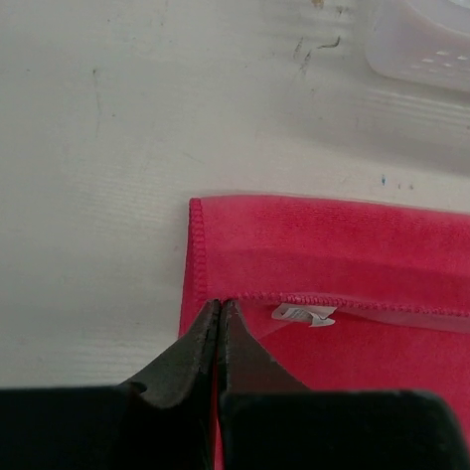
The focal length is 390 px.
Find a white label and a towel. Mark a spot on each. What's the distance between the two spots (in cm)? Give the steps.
White label: pixel (314, 315), depth ≈ 22.0 cm
Towel: pixel (442, 298), depth ≈ 22.9 cm
Difference across the image ≈ 7.8 cm
Depth difference = 22.9 − 22.0 = 0.9 cm
Distance = √(difference across the image² + depth difference²) = √(7.8² + 0.9²) = 7.9 cm
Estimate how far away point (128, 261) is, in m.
0.22
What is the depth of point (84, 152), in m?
0.22
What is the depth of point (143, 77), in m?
0.23
